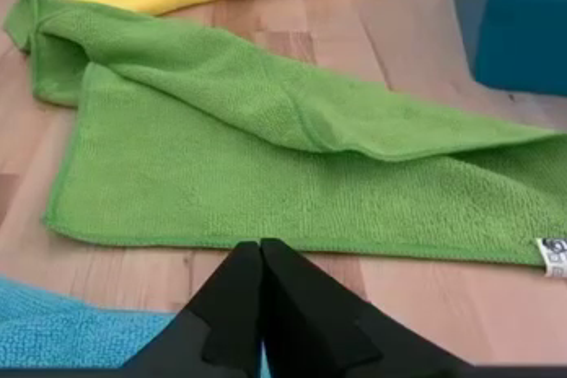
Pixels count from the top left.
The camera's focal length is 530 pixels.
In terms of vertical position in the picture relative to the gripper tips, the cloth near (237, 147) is further up.
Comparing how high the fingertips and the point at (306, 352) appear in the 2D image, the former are higher.
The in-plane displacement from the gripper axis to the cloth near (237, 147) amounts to 1 centimetre right and 4 centimetres down.
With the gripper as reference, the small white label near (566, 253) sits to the right.
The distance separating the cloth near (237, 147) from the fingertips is 20 centimetres.
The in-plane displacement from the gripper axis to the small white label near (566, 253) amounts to 15 centimetres right and 6 centimetres down.
